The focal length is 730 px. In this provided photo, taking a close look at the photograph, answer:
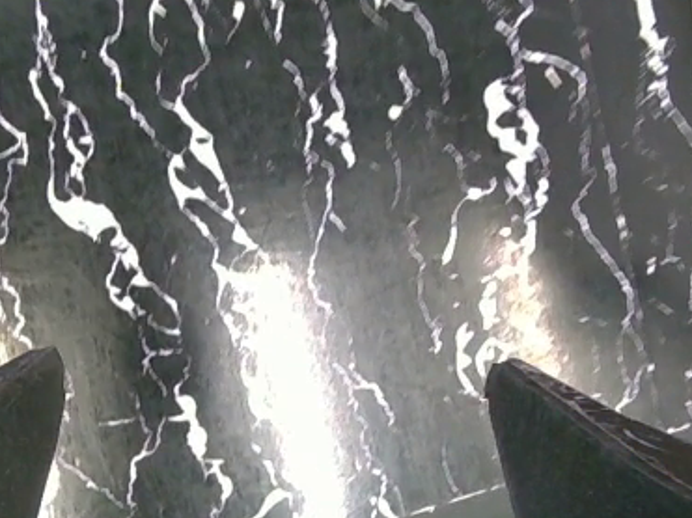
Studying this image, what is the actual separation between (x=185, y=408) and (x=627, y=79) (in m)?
0.29

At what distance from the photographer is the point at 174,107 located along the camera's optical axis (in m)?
0.34

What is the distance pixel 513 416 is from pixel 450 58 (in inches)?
10.71

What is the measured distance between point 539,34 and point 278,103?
0.480ft

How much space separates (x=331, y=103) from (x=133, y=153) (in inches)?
3.87

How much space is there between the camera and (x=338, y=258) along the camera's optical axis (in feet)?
1.16

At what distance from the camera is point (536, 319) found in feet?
1.25

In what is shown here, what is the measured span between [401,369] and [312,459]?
0.202ft

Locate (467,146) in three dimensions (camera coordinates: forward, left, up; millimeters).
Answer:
(376, -61, 57)

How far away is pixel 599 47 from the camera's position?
15.82 inches

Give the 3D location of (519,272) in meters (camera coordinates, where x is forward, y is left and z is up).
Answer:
(0.381, -0.088, -0.007)

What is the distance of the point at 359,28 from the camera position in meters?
0.36

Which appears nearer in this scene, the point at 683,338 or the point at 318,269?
the point at 318,269

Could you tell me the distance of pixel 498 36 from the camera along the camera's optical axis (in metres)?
0.39

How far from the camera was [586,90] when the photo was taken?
39.8cm

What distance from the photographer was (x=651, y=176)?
16.00 inches

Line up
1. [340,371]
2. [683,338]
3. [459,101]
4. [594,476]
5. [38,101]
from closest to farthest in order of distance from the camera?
[594,476] → [38,101] → [340,371] → [459,101] → [683,338]

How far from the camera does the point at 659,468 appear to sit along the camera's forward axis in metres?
0.09

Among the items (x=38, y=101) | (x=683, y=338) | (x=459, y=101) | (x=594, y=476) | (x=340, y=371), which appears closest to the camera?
(x=594, y=476)

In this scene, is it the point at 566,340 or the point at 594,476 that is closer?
the point at 594,476

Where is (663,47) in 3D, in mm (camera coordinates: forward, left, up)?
(413, -172, 116)

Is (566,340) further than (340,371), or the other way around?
(566,340)
